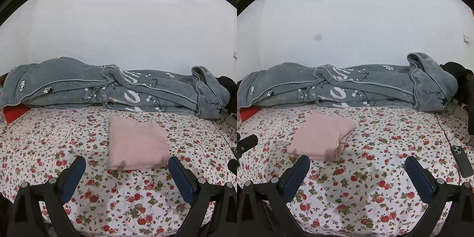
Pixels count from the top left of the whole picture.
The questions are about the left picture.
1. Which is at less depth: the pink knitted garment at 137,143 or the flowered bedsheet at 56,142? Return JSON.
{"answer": "pink knitted garment"}
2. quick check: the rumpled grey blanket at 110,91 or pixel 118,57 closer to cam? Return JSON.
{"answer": "rumpled grey blanket at 110,91"}
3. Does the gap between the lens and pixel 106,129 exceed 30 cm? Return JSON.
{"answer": true}
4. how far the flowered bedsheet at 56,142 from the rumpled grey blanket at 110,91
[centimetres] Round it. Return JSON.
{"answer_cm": 39}
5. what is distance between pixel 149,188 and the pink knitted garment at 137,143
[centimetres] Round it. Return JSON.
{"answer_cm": 14}
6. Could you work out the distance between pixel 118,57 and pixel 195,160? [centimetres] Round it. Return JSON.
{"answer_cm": 86}
